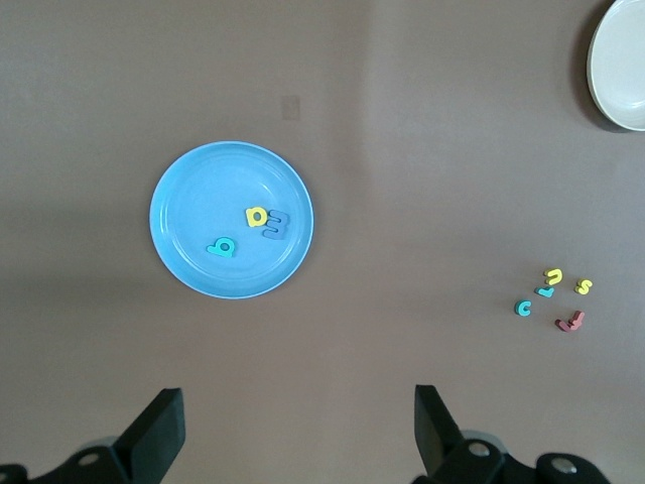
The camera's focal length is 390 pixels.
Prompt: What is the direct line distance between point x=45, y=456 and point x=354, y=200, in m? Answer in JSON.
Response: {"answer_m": 0.550}

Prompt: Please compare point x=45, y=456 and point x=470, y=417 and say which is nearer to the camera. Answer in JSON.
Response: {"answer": "point x=45, y=456"}

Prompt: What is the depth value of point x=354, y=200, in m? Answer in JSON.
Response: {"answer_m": 0.531}

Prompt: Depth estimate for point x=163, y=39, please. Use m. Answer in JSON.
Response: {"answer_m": 0.451}

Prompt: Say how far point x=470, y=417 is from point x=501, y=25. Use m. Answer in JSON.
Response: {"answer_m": 0.592}

